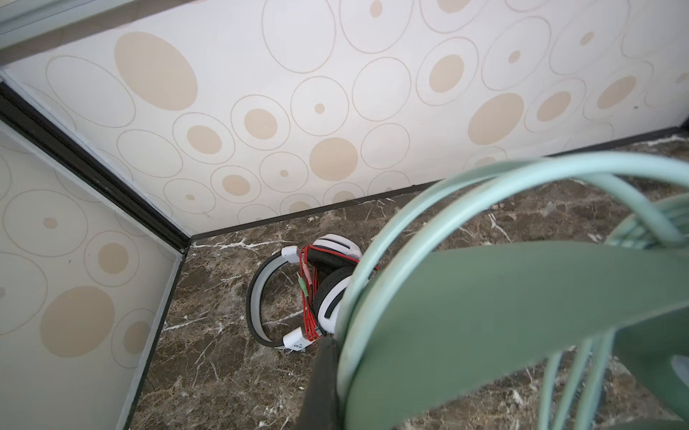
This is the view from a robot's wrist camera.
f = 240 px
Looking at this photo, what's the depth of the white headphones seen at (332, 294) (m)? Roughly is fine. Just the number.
0.34

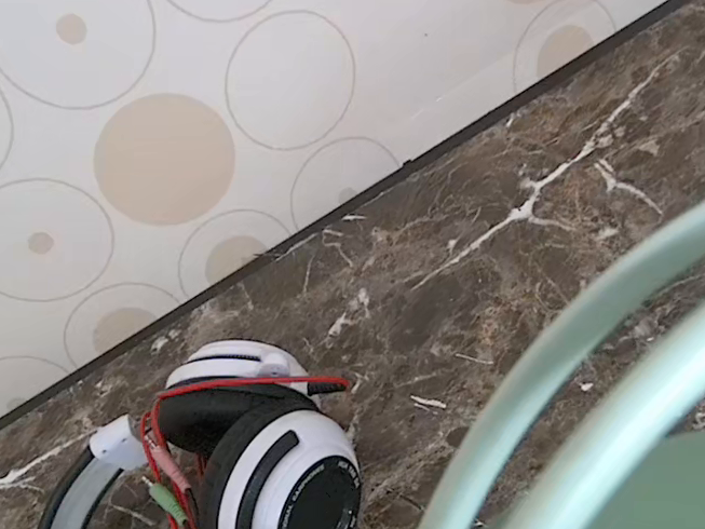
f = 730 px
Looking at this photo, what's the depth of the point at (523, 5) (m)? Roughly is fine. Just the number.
0.61

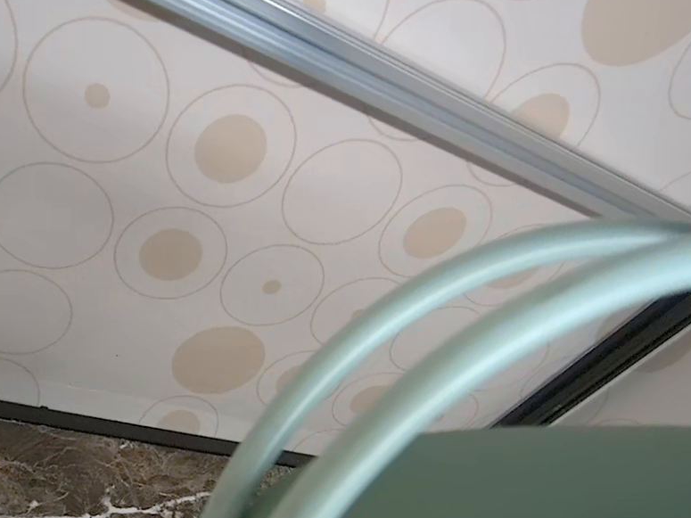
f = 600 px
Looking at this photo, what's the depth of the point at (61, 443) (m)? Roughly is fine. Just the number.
0.54

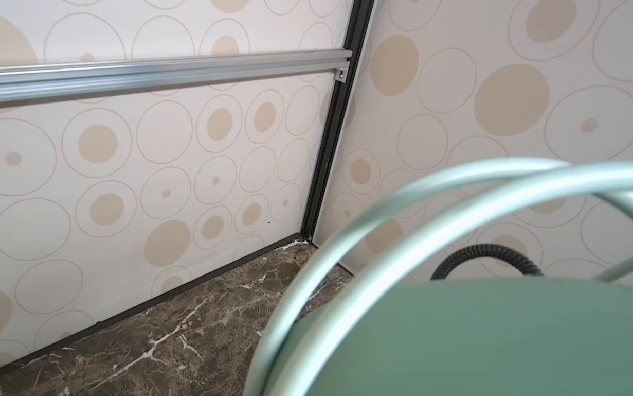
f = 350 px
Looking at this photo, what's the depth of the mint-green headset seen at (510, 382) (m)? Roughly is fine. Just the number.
0.06

